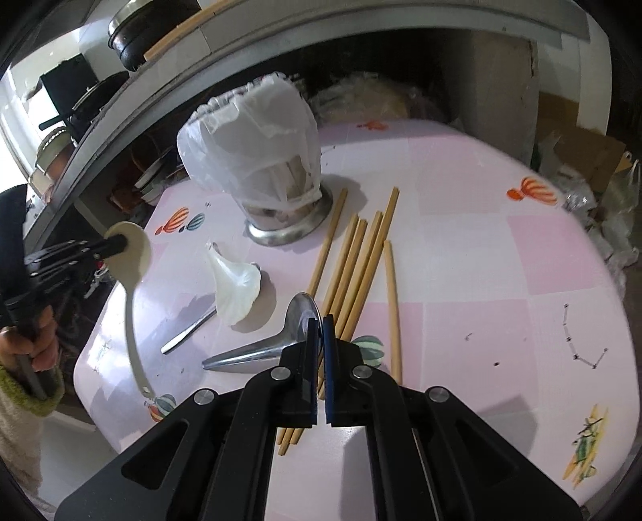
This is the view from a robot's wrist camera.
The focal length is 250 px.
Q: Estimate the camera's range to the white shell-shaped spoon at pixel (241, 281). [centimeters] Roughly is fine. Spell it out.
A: Twenty-five centimetres
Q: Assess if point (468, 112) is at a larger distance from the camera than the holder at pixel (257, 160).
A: Yes
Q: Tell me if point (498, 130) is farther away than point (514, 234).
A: Yes
